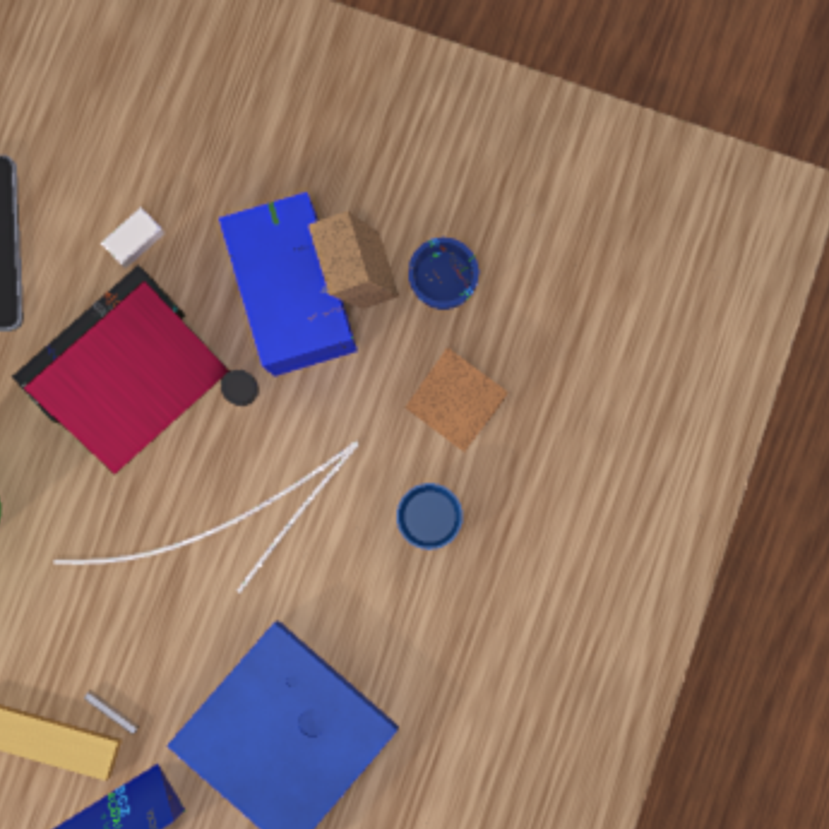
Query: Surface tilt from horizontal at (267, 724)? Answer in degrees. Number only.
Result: 0
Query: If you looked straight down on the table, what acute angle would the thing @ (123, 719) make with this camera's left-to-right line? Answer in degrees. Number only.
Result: 36
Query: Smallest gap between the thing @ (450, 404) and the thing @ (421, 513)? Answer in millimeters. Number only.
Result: 36
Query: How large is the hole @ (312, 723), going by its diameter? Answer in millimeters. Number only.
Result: 21
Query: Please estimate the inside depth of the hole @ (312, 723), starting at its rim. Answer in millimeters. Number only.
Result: 5
